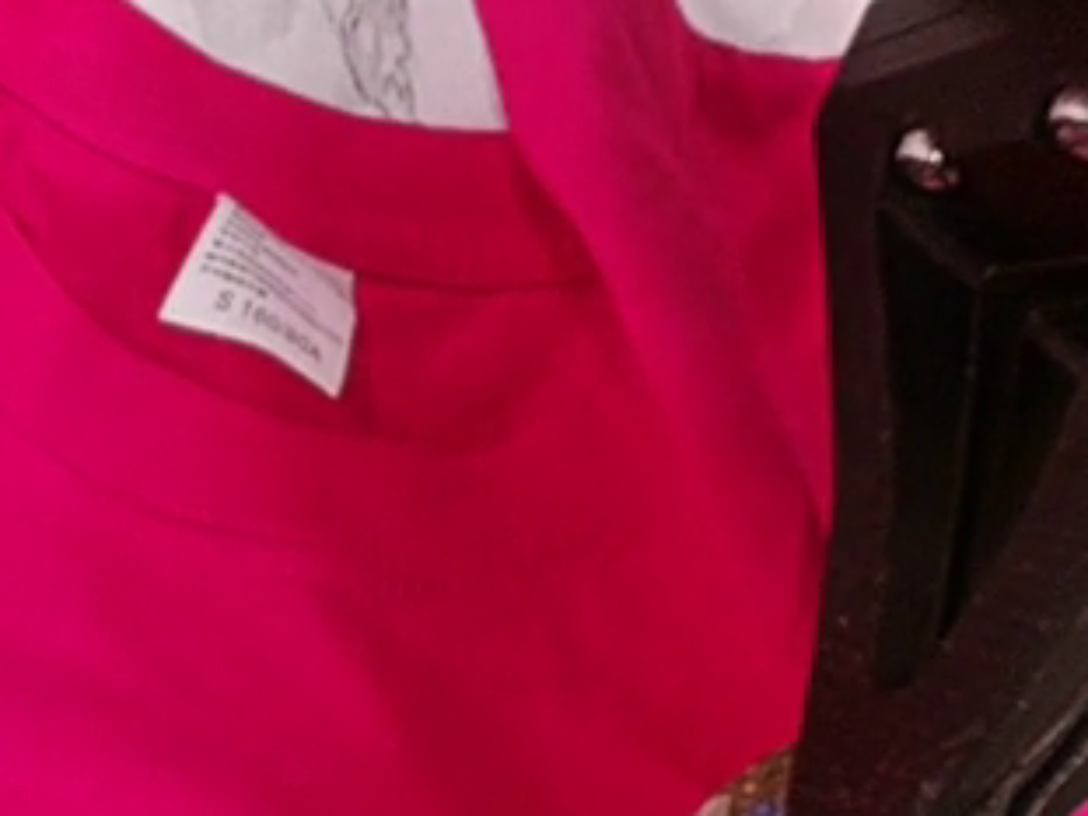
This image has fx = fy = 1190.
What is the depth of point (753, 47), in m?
0.206
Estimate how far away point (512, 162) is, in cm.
18.6
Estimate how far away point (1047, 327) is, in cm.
10.8
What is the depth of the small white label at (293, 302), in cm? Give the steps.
Actual size ≈ 2.7 cm
Opposite edges: (188, 255), (351, 328)
Apparent size = √((351 − 188)² + (328 − 255)²) = 179 px
Depth = focal length × actual size ÷ apparent size = 1190 × 2.7 ÷ 179 = 17.9 cm
